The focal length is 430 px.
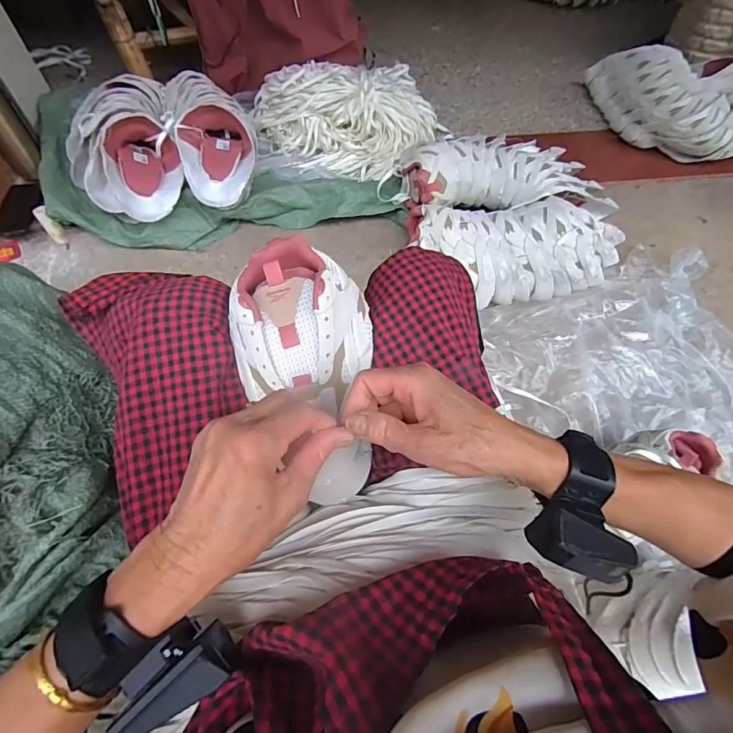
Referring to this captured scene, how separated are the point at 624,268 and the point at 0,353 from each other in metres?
1.097

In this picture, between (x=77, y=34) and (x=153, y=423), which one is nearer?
(x=153, y=423)

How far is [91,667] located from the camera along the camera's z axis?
0.218 m

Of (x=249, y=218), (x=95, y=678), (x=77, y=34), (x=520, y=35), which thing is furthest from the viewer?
(x=520, y=35)

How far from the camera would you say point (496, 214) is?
848 millimetres

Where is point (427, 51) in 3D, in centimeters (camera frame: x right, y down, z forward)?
(19.2, -99.0, 130.5)

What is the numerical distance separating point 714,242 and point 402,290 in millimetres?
979

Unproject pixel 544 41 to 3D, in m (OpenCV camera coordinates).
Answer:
(0.619, -1.131, 1.445)

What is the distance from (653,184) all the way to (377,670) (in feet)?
3.973

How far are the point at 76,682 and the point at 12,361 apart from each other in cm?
35.3

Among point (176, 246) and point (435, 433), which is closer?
point (435, 433)

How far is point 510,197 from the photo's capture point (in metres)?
0.899

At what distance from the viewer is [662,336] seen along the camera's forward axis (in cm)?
86.5

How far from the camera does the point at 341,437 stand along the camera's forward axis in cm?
30.0

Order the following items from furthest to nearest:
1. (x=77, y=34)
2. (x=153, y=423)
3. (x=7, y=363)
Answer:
(x=77, y=34), (x=7, y=363), (x=153, y=423)

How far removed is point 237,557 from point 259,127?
1.093 meters

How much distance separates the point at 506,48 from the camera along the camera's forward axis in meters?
1.336

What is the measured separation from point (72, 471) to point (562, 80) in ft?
5.007

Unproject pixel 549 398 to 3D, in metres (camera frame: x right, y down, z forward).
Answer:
(0.347, 0.058, 0.813)

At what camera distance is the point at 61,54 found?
1239 mm

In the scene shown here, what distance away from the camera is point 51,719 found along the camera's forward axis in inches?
8.65

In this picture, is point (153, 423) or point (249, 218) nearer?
point (153, 423)

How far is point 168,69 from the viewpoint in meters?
1.139
